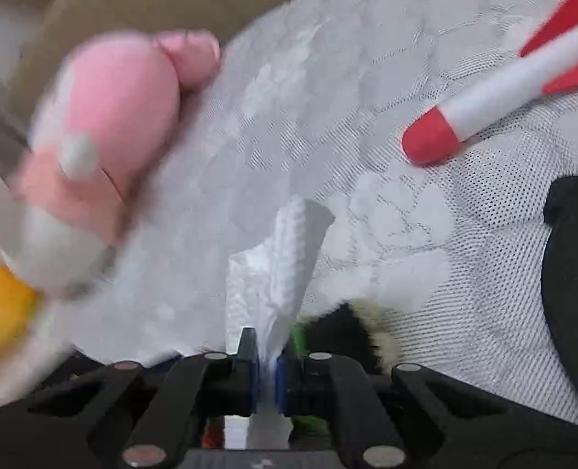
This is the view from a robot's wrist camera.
Give me the depth of point [573, 259]. Report lengths in mm. Reply in plain English. The distance from the camera to point [573, 259] is 162mm.
Tell me how far into the scene point [122, 245] sits, measured from the camera. Report lengths in mm. Reply in plain English. Point [122, 245] has a depth from the camera of 520mm.
From where this photo was taken, how far away is point [405, 97] (mm)? Reply in plain English. The picture puts point [405, 97] at a depth of 322mm.
